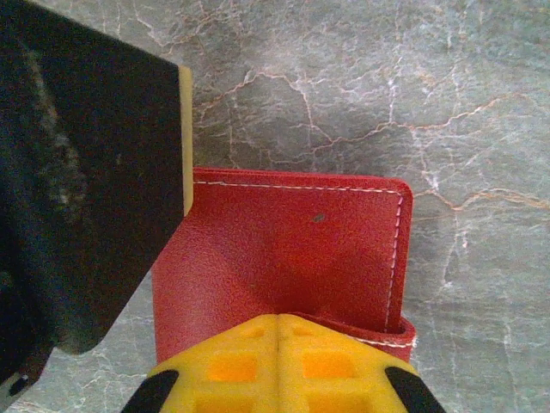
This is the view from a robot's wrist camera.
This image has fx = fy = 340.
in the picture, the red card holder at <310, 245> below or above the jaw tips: above
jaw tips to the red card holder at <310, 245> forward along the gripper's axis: 15 millimeters
